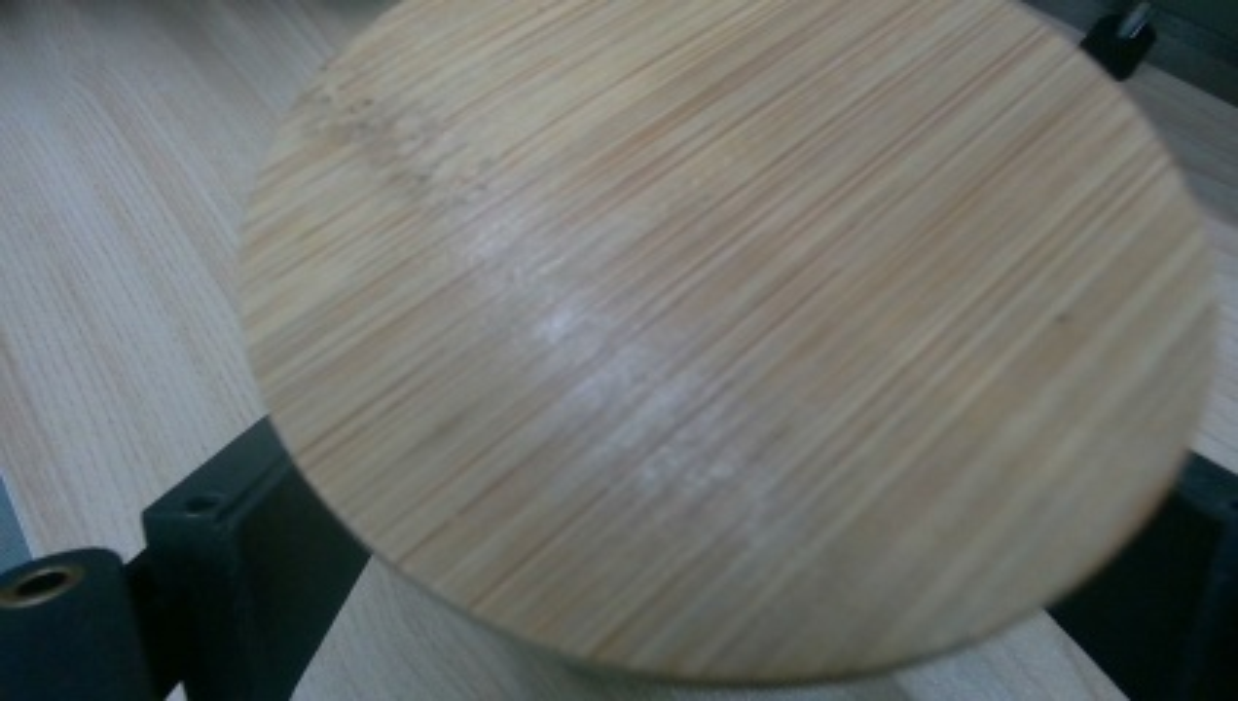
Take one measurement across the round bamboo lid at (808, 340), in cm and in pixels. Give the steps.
Real size ~ 6.0 cm
Endpoints: (246, 340), (1213, 340)
Size in the image = 1213 - 246 = 967 px
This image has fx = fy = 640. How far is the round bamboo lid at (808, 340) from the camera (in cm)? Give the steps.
Depth = focal length * real size / size in the image = 640 * 6.0 / 967 = 4.0 cm
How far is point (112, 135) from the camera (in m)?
0.168
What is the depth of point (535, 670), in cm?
10.2
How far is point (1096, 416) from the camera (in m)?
0.037
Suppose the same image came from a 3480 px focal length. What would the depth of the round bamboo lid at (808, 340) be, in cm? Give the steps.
Depth = focal length * real size / size in the image = 3480 * 6.0 / 967 = 21.6 cm
